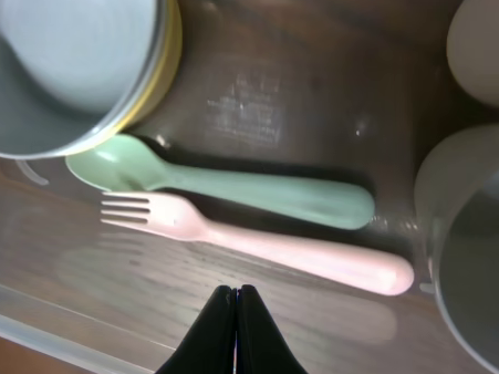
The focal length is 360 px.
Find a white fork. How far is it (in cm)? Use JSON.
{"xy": [163, 214], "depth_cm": 19.5}
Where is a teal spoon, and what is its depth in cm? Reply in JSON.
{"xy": [118, 167], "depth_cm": 19.7}
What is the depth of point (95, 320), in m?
0.222
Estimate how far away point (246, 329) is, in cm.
7.3
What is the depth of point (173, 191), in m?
0.198
